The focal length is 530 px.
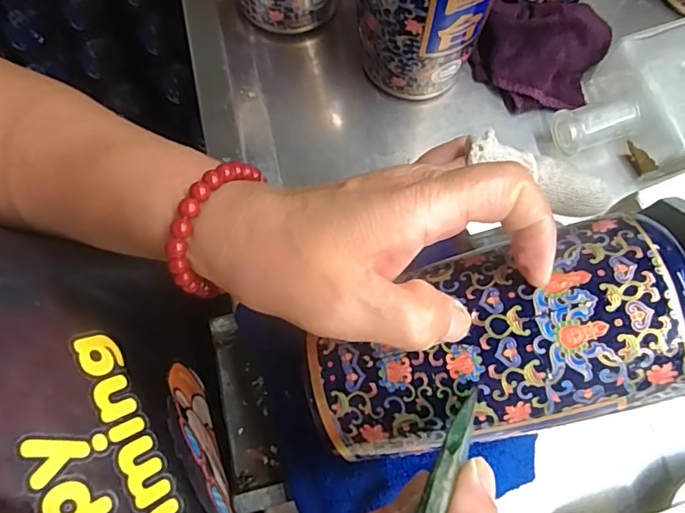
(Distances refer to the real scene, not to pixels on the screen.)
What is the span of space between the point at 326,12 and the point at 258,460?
29.8 cm

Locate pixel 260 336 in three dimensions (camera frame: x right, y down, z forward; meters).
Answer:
(-0.046, 0.047, 0.316)

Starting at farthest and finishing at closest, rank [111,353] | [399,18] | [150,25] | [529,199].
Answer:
[150,25] > [399,18] > [111,353] > [529,199]

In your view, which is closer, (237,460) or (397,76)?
(237,460)

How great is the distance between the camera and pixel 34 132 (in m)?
0.24

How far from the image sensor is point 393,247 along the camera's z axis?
183 millimetres

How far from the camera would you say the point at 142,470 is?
22.4cm

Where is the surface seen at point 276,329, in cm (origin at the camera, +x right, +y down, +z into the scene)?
(-3.8, 4.3, 31.6)

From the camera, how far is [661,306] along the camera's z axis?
18.7 centimetres

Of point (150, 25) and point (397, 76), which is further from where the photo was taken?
point (150, 25)

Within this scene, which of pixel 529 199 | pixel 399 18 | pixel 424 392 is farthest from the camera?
pixel 399 18

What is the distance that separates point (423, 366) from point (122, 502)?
12.6 cm

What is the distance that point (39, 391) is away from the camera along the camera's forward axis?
20.4cm

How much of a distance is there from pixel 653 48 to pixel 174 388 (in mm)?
361

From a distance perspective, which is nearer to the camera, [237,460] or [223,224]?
[223,224]

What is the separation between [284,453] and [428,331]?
0.514ft

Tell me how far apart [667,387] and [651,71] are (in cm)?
22.5

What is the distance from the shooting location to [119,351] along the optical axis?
24.0 cm

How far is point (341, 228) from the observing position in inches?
7.12

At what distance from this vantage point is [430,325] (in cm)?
18.1

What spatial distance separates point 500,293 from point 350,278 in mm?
67

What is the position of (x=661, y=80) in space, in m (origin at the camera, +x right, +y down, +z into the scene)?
(0.206, -0.114, 0.321)

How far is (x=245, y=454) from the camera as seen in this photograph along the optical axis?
298 mm
